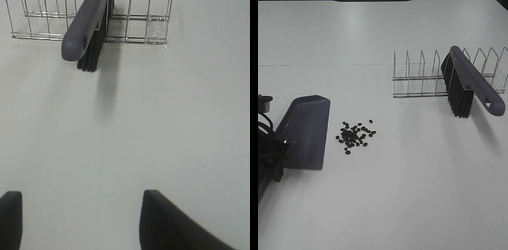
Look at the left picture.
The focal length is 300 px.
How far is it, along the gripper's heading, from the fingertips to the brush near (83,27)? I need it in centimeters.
Still 29.2 cm.
